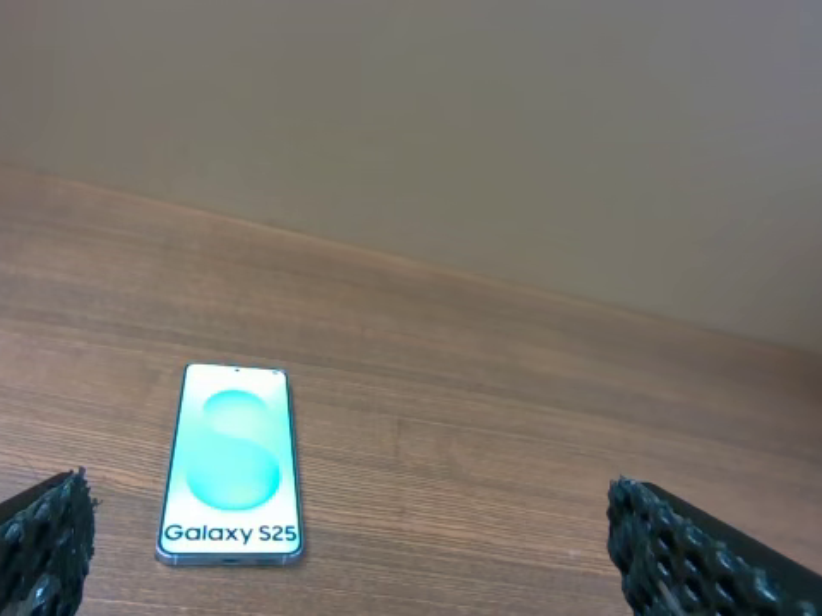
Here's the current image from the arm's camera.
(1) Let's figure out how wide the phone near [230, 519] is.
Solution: 68 millimeters
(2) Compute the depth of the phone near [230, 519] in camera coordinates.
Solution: 276 millimeters
